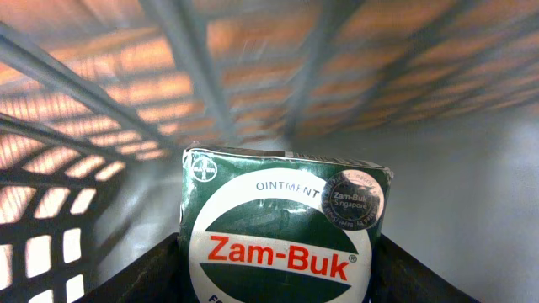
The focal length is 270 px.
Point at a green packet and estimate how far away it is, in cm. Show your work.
Pixel: (283, 209)
Edges: (180, 223), (379, 233)
Apparent size = √((379 - 180)² + (233 - 223)²) = 199 px
Physical size ≈ 5.8 cm
Depth = focal length · physical size / apparent size = 270 · 5.8 / 199 = 7.9 cm
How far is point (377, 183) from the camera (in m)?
0.078
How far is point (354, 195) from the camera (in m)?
0.077
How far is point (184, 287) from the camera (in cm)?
8.3
